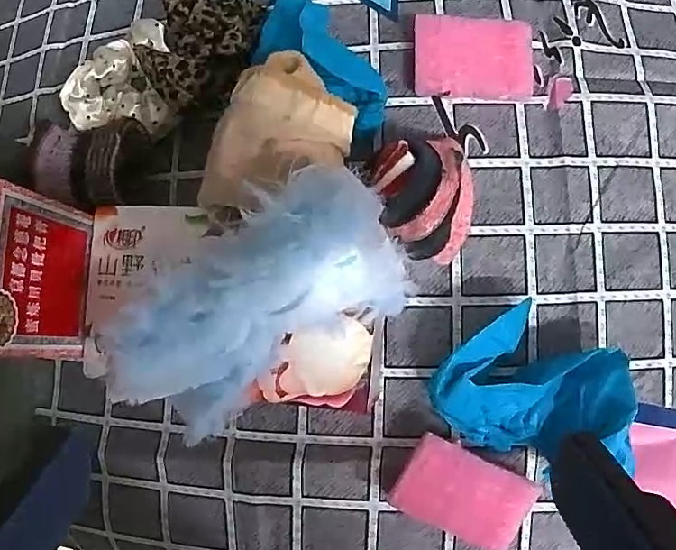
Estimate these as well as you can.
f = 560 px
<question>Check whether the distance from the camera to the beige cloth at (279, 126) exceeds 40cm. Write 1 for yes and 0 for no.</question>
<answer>0</answer>
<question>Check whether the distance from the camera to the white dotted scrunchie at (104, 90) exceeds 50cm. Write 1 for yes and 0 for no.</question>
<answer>0</answer>
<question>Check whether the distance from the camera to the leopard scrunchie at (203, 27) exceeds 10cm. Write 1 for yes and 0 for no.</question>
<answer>1</answer>
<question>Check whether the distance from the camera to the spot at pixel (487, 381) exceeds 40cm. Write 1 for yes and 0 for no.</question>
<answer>0</answer>
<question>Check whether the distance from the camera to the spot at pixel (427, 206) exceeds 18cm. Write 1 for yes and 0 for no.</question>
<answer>1</answer>
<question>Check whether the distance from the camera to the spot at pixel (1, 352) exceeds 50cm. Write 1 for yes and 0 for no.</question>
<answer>0</answer>
